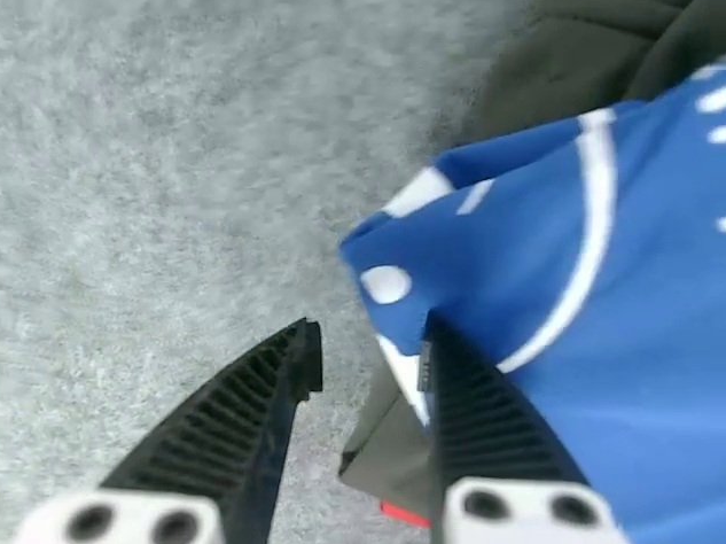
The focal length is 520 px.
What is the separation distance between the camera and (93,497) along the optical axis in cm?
7.7

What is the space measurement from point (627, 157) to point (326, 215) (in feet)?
0.274

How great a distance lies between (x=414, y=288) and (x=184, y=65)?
0.301 ft

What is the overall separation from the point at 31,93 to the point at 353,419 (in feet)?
0.477

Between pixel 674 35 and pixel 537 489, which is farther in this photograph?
pixel 674 35

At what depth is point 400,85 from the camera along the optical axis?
14.3 cm

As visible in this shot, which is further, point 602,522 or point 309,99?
point 309,99

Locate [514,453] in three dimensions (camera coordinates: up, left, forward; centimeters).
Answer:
(-3.0, -2.5, 8.8)

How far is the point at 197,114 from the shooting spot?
5.98 inches

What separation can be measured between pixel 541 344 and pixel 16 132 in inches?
6.47

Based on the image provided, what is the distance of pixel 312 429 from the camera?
18.8 centimetres

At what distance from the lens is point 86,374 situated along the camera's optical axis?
0.191m

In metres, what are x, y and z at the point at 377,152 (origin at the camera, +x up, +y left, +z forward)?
(0.035, -0.004, 0.150)

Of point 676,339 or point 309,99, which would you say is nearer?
point 676,339

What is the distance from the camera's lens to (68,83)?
15.2 cm

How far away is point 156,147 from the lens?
157 mm

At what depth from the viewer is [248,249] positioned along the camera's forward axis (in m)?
0.165

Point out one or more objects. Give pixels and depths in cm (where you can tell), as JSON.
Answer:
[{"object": "dark shirt", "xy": [568, 67], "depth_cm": 11.3}, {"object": "red scrap", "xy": [401, 514]}, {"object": "blue shirt", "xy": [592, 295], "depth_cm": 11.6}]
